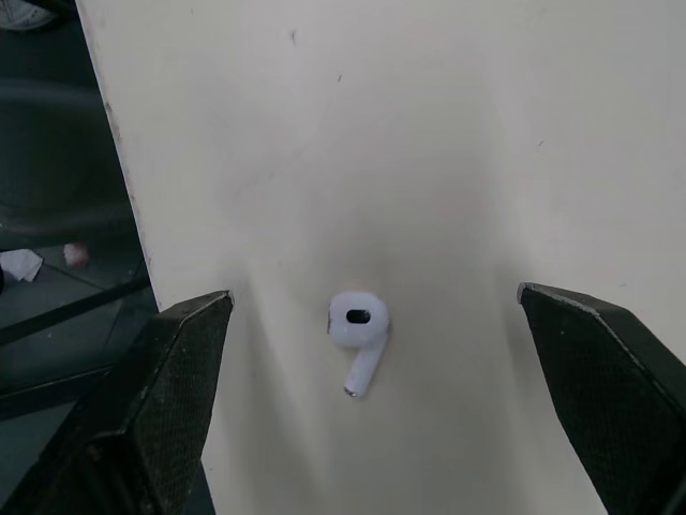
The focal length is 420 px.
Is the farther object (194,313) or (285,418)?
(285,418)

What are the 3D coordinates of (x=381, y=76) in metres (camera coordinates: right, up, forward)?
(0.010, 0.050, 0.115)

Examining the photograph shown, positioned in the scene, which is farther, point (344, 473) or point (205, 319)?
point (344, 473)

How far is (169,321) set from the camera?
76 mm

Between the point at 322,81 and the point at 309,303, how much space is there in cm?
6.3

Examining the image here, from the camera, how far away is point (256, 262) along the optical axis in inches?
4.86

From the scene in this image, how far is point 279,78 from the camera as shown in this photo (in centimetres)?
11.6

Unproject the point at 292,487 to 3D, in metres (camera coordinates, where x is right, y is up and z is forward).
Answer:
(-0.017, -0.074, 0.135)

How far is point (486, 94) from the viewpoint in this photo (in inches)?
4.53

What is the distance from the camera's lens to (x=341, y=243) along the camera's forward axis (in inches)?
4.77

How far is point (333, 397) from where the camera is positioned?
0.130 metres

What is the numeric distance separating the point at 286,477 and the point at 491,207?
106 mm

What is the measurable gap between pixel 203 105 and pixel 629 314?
114 mm

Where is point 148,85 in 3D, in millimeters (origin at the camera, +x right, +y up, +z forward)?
(-55, 49, 117)

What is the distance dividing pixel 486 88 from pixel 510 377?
8.5cm

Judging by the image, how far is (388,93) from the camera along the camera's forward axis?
115mm

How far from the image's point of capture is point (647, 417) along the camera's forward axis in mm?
61

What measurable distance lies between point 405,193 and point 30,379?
1012mm

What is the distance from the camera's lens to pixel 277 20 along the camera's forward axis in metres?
0.113

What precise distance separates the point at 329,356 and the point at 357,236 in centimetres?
3.8

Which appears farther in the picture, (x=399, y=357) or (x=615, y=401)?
(x=399, y=357)
